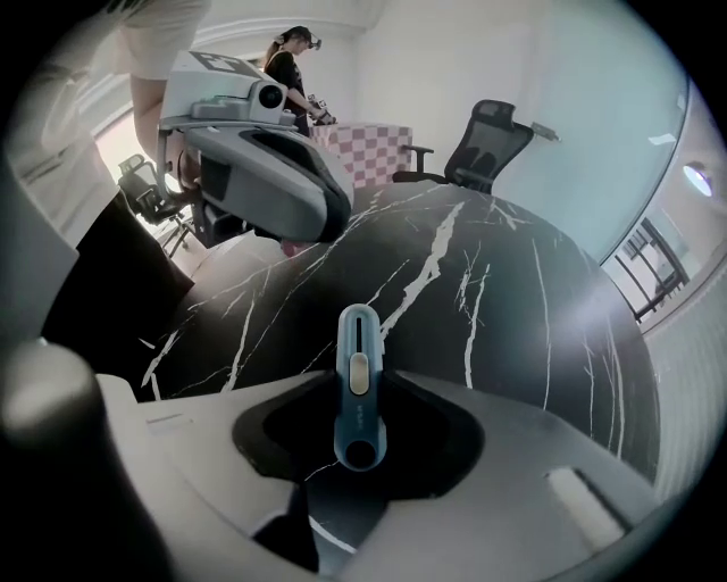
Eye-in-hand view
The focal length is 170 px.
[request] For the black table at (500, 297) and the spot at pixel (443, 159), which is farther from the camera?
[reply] Probably the spot at pixel (443, 159).
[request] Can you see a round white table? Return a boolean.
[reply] false
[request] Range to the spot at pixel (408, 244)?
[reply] It's roughly 19.7 cm from the lens.
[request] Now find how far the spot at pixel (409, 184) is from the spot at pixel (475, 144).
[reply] I'd say 116.8 cm.
